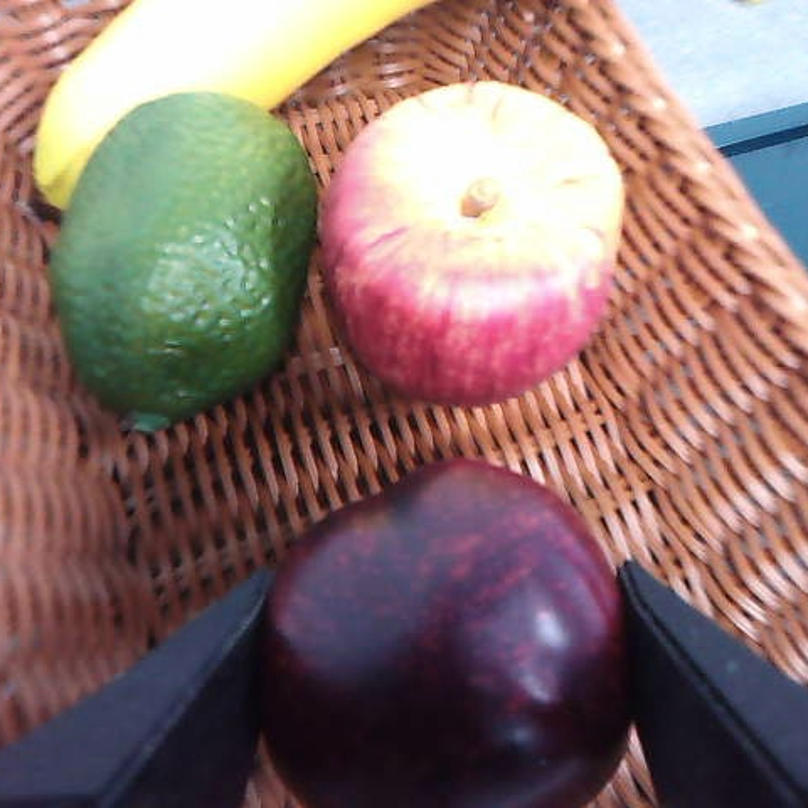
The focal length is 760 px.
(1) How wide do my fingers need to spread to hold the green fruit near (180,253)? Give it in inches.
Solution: It's about 2.2in across.
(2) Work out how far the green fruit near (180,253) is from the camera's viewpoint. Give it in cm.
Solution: Approximately 16.4cm.
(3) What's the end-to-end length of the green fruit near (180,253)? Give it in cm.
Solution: 8.0cm end to end.
